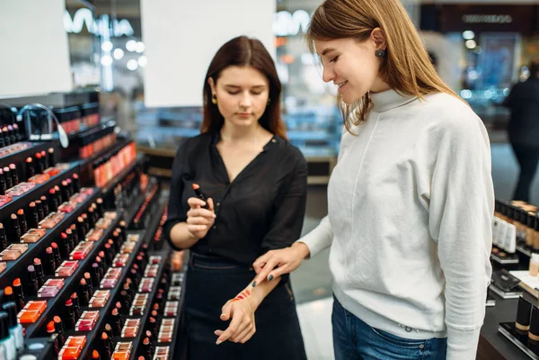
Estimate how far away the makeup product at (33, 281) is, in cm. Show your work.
Edge pixels: (32, 264), (33, 295)
True size ≈ 8.2 cm
Apparent size = √((33 - 32)² + (295 - 264)²) = 31 px
Focal length ≈ 480 px
Depth = focal length × true size / apparent size = 480 × 8.2 / 31 = 127.0 cm
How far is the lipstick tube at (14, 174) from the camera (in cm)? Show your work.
Edge pixels: (12, 163), (15, 185)
True size ≈ 6.9 cm
Apparent size = √((15 - 12)² + (185 - 163)²) = 22 px
Depth = focal length × true size / apparent size = 480 × 6.9 / 22 = 150.5 cm
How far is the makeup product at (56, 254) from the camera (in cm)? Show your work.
Edge pixels: (53, 241), (58, 266)
True size ≈ 7.9 cm
Apparent size = √((58 - 53)² + (266 - 241)²) = 25 px
Depth = focal length × true size / apparent size = 480 × 7.9 / 25 = 151.7 cm
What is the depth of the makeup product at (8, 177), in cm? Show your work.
Edge pixels: (5, 166), (10, 188)
True size ≈ 6.7 cm
Apparent size = √((10 - 5)² + (188 - 166)²) = 23 px
Depth = focal length × true size / apparent size = 480 × 6.7 / 23 = 139.8 cm
